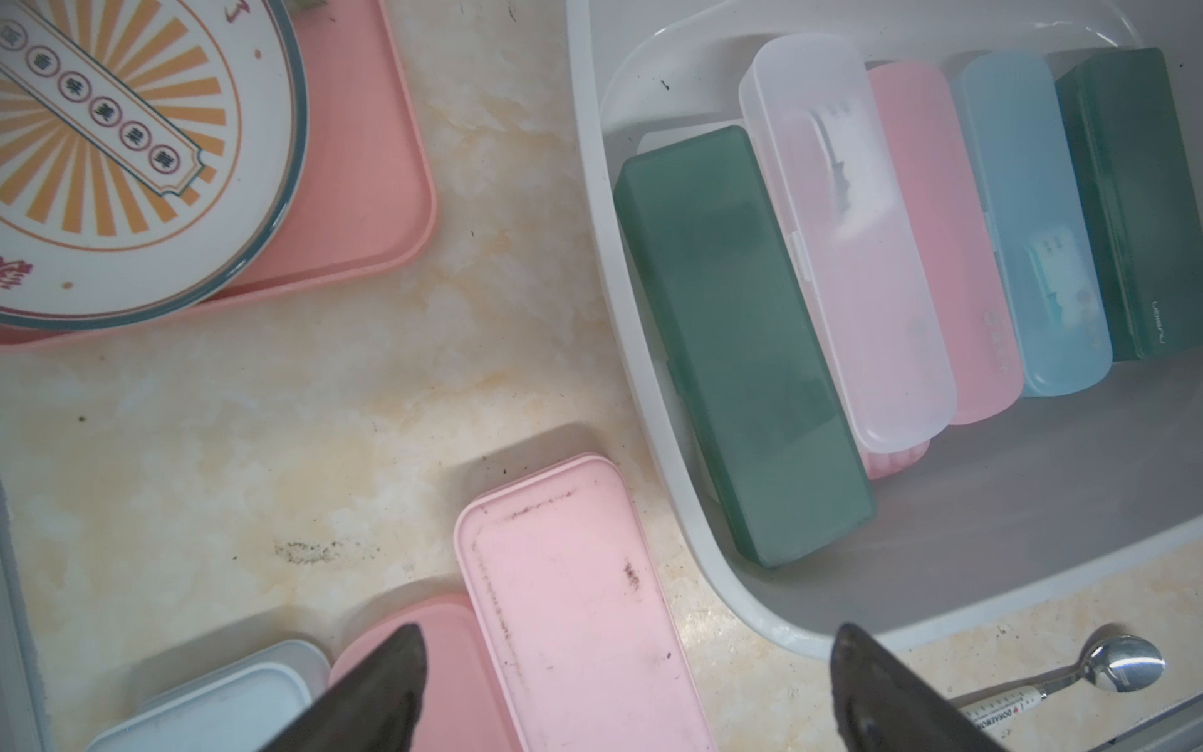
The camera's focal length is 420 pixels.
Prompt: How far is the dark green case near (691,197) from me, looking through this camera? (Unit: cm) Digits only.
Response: 20

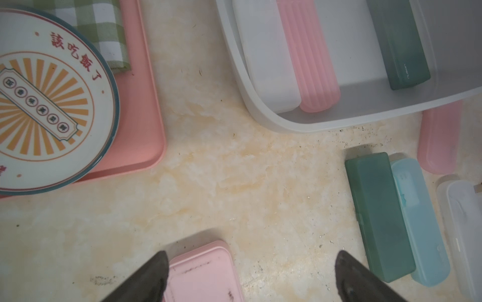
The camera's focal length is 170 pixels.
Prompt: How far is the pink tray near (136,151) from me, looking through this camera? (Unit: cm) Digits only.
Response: 24

